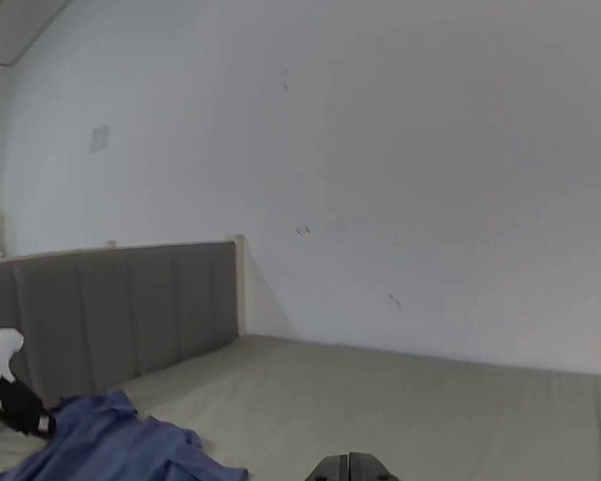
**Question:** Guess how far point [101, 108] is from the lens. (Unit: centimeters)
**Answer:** 189.2 cm

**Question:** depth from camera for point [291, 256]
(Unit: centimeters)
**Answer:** 125.1 cm

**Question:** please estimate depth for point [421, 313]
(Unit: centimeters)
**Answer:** 102.5 cm

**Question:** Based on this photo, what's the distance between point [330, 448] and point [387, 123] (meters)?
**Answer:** 0.945 m

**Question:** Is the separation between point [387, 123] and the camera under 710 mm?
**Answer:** No

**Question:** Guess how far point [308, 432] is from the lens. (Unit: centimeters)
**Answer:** 58.3 cm

